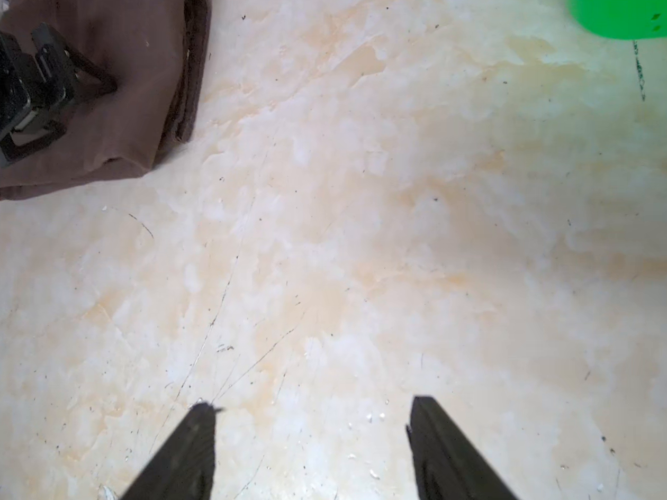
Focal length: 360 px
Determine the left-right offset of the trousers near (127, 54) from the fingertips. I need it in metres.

About 0.19m left.

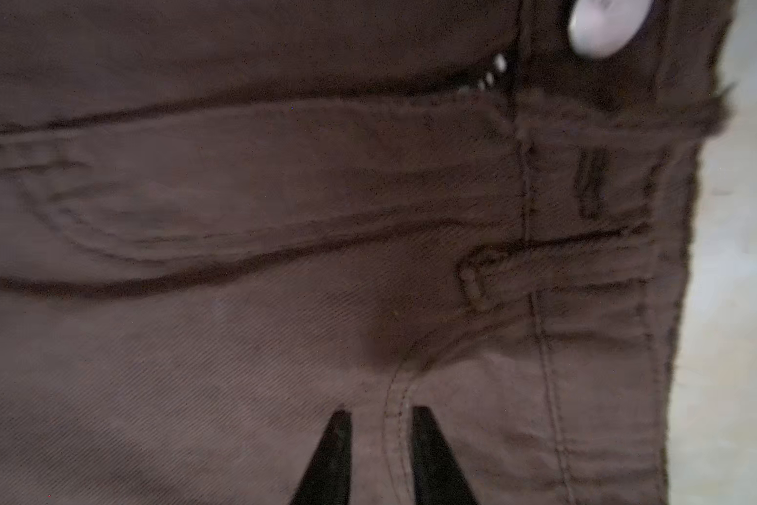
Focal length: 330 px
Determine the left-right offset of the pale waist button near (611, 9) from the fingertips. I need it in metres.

About 0.06m right.

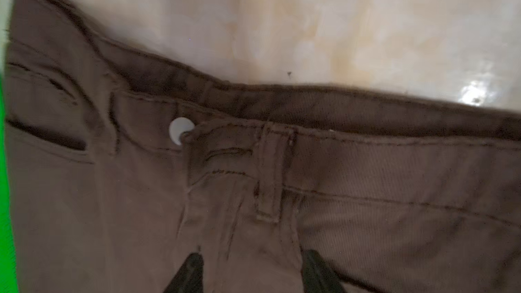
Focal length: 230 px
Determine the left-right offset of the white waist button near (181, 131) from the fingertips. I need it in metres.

About 0.04m left.

